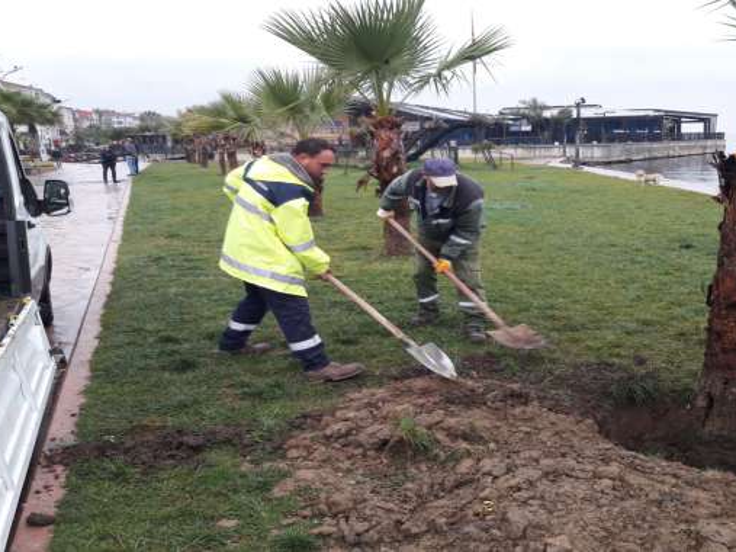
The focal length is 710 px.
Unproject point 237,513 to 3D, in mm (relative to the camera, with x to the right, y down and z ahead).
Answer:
(-580, 1055, 3159)

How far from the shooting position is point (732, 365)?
3.83 m

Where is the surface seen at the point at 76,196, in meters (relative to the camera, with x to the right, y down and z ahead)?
(-8.42, -2.29, 20.60)

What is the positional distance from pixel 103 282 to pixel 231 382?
419 cm

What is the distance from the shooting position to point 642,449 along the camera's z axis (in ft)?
13.6

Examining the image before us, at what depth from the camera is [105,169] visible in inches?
1025

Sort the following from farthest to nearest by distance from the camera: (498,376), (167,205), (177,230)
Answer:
(167,205), (177,230), (498,376)

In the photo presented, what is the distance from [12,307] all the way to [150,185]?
68.0 feet

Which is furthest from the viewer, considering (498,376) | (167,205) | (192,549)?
(167,205)

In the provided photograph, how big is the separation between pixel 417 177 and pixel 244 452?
2839 mm

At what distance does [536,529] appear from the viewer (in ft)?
9.06

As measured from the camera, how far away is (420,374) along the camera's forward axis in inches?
191

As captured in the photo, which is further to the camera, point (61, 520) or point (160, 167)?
point (160, 167)

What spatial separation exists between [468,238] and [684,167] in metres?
40.9

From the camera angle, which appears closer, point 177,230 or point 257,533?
point 257,533

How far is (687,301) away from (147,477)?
17.2 ft

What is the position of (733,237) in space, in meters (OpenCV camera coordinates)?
(1.84, -0.19, 3.54)

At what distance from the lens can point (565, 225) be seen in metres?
11.9

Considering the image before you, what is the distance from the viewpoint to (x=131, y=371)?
5089mm

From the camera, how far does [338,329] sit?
6040 mm

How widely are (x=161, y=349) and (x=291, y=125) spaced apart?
968 cm

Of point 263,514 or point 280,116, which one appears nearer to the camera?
point 263,514

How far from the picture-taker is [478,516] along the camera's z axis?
115 inches
